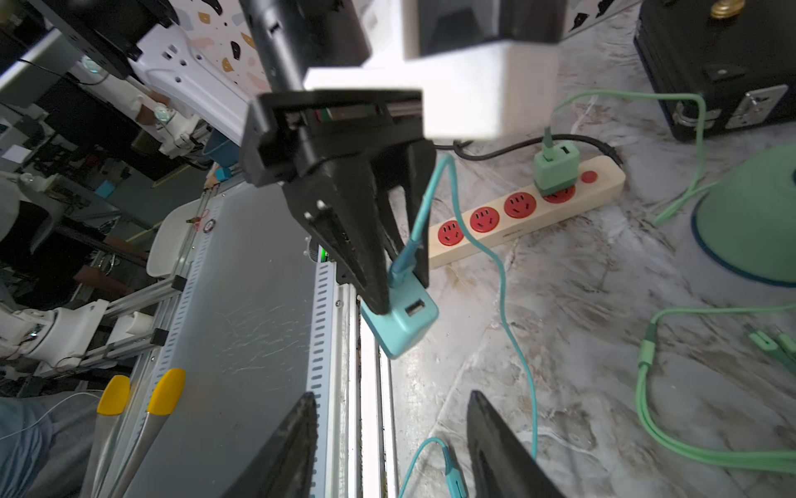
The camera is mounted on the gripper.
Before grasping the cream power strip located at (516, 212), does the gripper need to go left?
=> no
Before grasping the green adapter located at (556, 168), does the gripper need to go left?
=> no
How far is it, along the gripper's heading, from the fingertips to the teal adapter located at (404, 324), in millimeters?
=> 49 millimeters
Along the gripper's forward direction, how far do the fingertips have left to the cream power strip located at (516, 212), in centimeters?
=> 26.4 centimeters
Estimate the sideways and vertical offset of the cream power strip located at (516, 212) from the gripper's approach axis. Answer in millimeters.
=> 150 millimeters to the right / 30 millimeters down
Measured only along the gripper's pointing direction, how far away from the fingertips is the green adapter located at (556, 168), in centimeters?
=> 24.6 centimeters
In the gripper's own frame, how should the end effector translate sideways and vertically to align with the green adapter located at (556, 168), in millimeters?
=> 176 millimeters to the right / 24 millimeters up
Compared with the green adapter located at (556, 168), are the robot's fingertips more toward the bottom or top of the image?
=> bottom
